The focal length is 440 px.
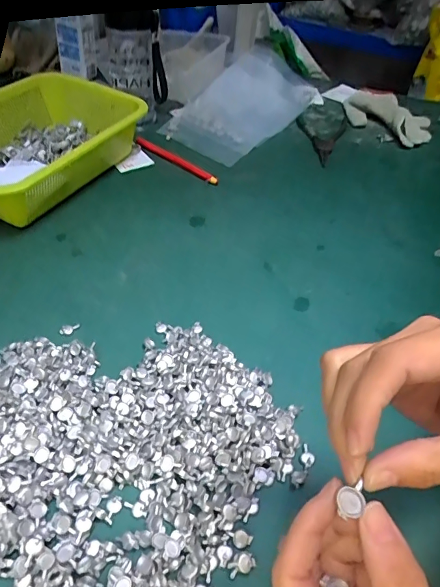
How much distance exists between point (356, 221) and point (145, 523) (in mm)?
426

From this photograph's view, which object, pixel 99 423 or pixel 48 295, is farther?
pixel 48 295

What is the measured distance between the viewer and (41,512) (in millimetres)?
294

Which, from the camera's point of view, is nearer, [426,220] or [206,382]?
[206,382]

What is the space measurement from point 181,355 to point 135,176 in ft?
1.072

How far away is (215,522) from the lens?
0.302m

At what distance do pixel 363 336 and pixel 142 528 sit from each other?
0.915ft

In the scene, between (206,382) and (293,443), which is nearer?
(293,443)

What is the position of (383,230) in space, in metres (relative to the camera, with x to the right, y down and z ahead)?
(0.206, -0.080, 0.554)

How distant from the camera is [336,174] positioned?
66.3 cm

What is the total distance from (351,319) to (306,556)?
1.038 ft

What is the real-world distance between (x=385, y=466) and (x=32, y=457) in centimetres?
25.0

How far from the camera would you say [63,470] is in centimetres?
31.6

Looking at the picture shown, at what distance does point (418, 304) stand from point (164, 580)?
0.361 metres

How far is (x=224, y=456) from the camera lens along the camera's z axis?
330 millimetres

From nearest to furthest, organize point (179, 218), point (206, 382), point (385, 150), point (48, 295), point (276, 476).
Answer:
point (276, 476)
point (206, 382)
point (48, 295)
point (179, 218)
point (385, 150)

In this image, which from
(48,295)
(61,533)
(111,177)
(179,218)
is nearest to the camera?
(61,533)

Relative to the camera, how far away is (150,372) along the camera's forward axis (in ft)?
1.208

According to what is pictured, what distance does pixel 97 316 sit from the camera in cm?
42.8

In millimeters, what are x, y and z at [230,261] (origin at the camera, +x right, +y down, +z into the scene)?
(12, -36, 499)

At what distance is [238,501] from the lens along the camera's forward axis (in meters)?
0.311

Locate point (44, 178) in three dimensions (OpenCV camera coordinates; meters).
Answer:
(-0.200, -0.131, 0.500)

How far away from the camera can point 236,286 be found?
18.88 inches
